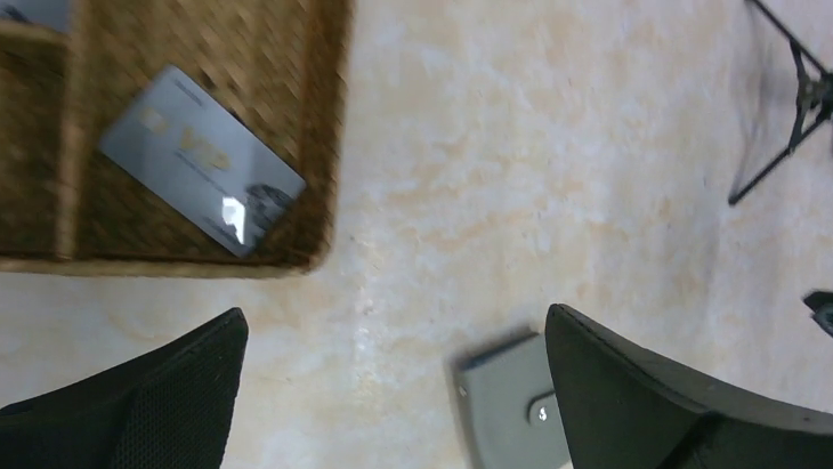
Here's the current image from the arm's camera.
The estimated width of the thin silver credit card near column 178, row 142 is 0.054 meters.
